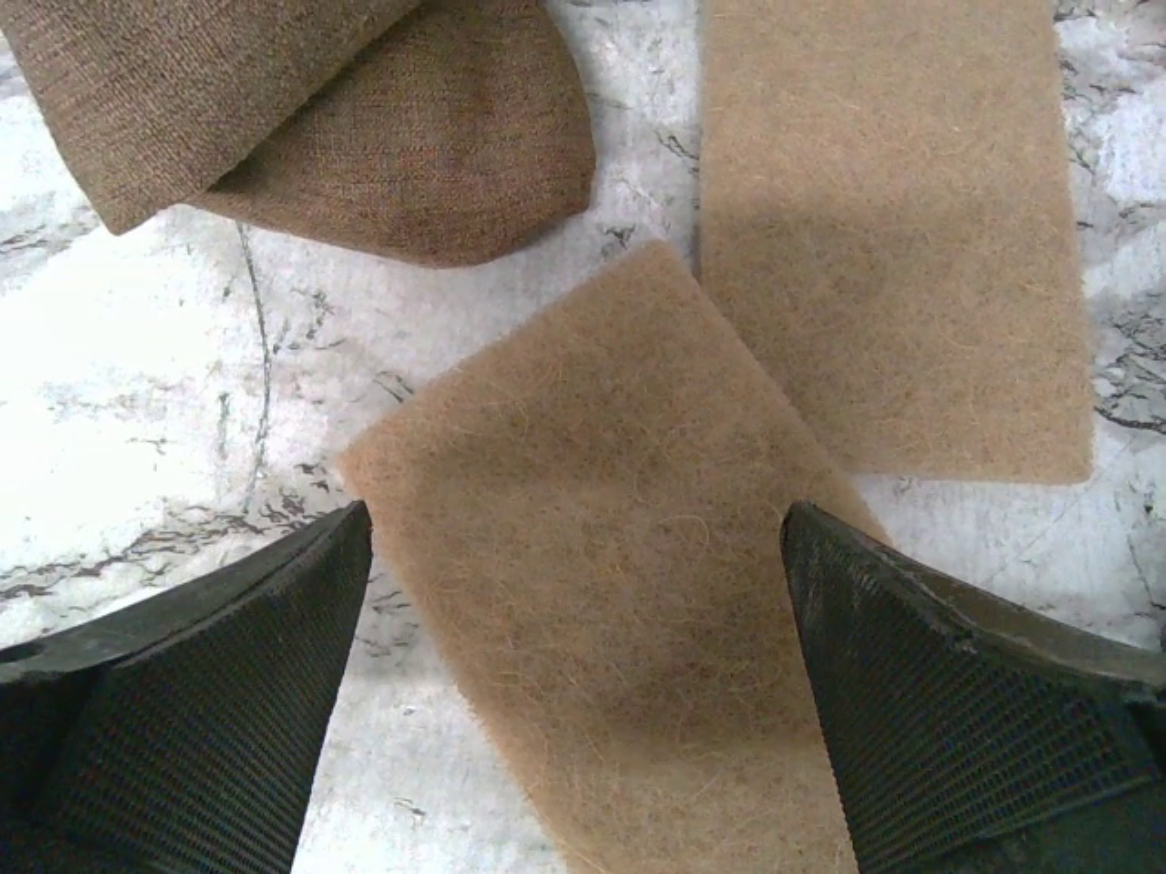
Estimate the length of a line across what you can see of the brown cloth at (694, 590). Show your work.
Real size: about 9.8 cm
Edge pixels: (484, 722), (853, 492)
Size in the image = sqrt((853 - 484)^2 + (722 - 492)^2) = 435 px
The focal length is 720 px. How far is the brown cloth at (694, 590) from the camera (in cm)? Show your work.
Depth = focal length * real size / size in the image = 720 * 9.8 / 435 = 16.2 cm
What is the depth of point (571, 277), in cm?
19.1
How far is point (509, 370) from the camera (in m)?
0.174
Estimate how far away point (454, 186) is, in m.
0.175
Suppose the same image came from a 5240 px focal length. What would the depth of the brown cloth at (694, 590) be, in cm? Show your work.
Depth = focal length * real size / size in the image = 5240 * 9.8 / 435 = 118.1 cm
